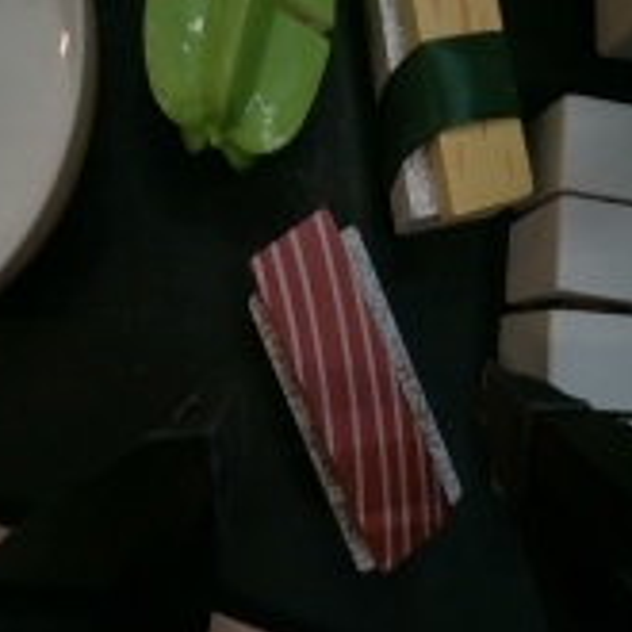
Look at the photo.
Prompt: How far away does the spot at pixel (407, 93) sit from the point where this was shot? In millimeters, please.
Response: approx. 186 mm

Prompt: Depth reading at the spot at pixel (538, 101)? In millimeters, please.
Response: approx. 213 mm

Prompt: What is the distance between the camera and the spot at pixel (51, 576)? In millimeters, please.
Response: approx. 76 mm

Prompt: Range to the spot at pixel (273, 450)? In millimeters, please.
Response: approx. 195 mm

